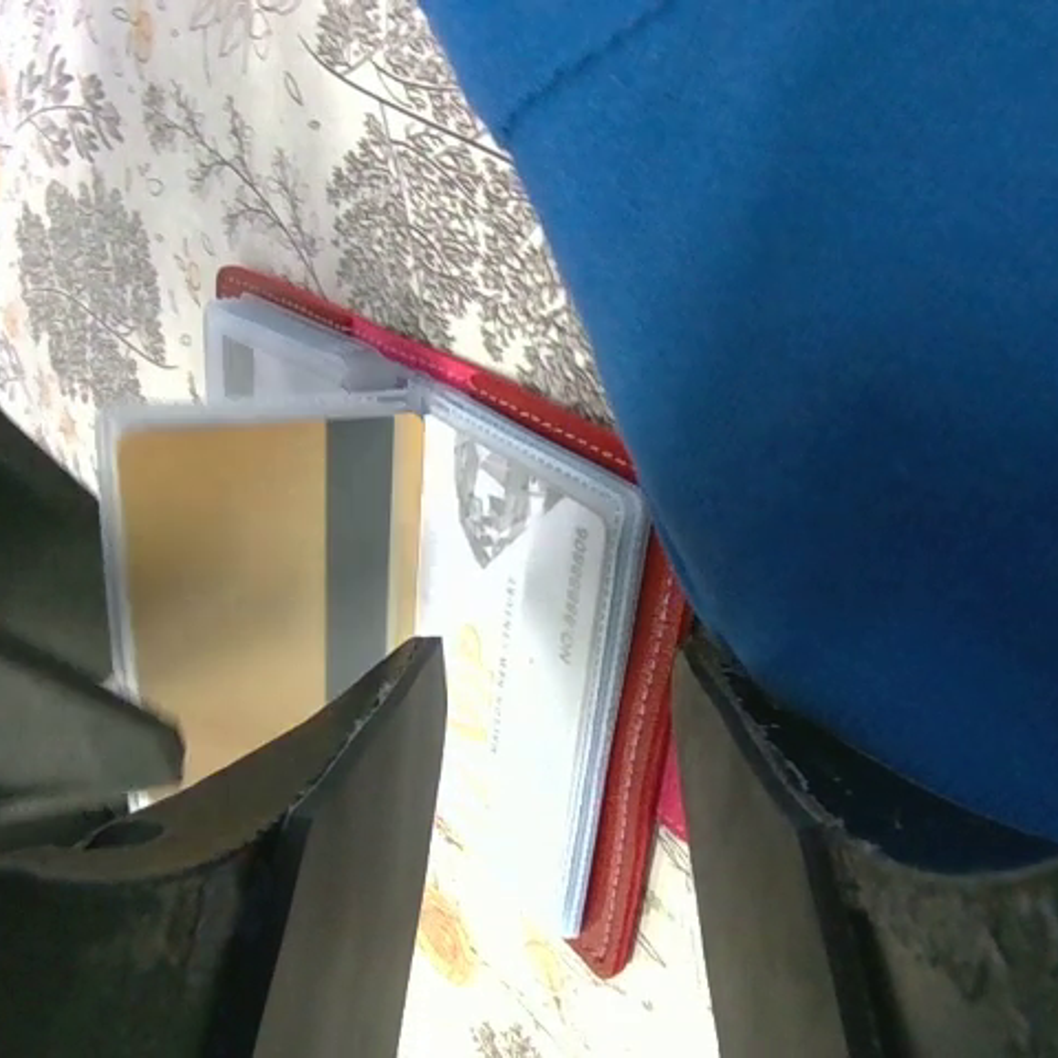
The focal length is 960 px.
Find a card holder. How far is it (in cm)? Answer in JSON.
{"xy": [419, 523], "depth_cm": 19.0}
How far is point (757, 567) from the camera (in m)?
0.105
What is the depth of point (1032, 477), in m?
0.078
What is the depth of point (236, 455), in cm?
15.9
